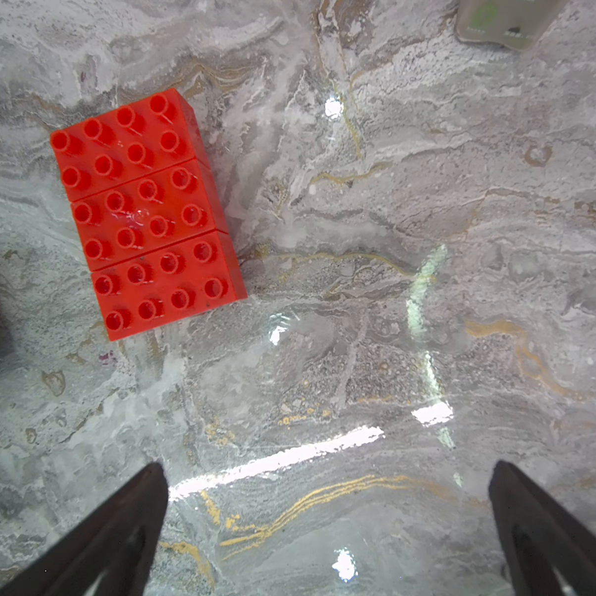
How far does the TCP still need to travel forward to reach the level of the red slab at (x=144, y=137) in millimetres?
Answer:
106
lateral offset of the red slab at (x=144, y=137) from the gripper fingers in millimetres? Use signs: + is right.
Answer:
-86
In the hand cam, gripper up or down to aim squarely at the red slab at (x=144, y=137)?
Answer:
up
